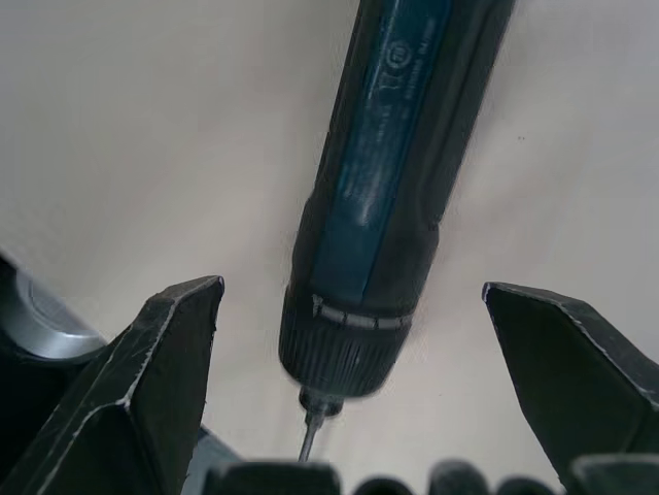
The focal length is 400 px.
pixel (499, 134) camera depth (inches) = 4.8
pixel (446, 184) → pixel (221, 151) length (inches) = 2.9
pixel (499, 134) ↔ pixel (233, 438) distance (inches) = 6.2
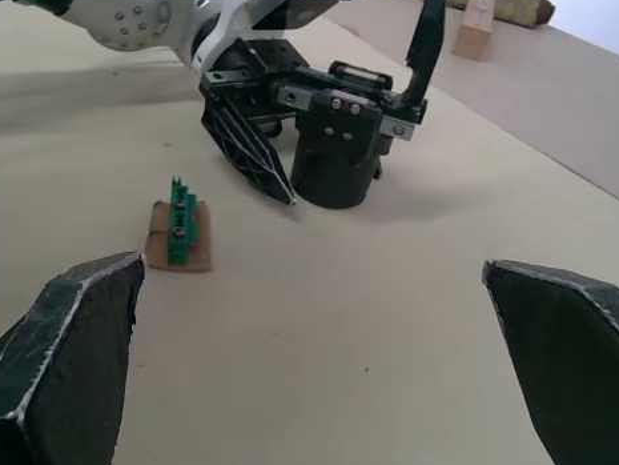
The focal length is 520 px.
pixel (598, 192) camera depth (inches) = 14.6
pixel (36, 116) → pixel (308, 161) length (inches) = 6.7
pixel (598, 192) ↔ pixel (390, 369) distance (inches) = 9.6
